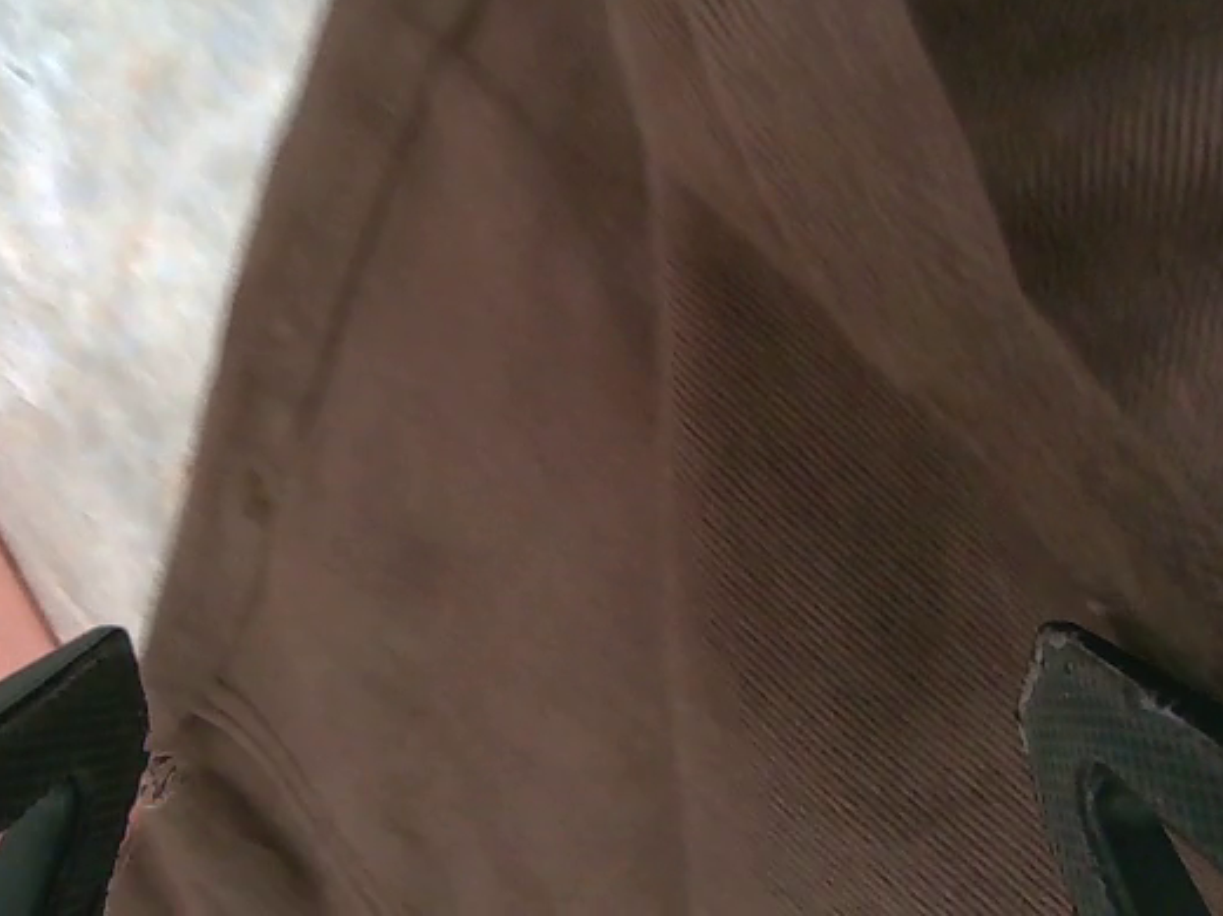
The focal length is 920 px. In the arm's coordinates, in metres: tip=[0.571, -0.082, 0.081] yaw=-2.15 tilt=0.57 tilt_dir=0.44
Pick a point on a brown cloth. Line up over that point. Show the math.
Brown cloth: at (761, 376)
Spot straight below the gripper: (706, 560)
Error right in the picture: about 0.006 m
Error up in the picture: about 0.025 m
Picture right, in the arm's axes = (cos(yaw), sin(yaw)) = (cos(-2.15), sin(-2.15)) = (-0.547, -0.837)
Picture up, in the arm's axes = (-sin(yaw), cos(yaw)) = (0.837, -0.547)
Move = error right * picture right + error up * picture up = 0.006 * (-0.547, -0.837) + 0.025 * (0.837, -0.547) = (0.018, -0.019) m
New position = tip + move = (0.571, -0.082) + (0.018, -0.019) = (0.589, -0.101) m
Length of the move = sqrt(0.018^2 + (-0.019)^2) = 0.026 m
Lined up before the move (within 0.02 m)? 0.026 >= 0.02, so no
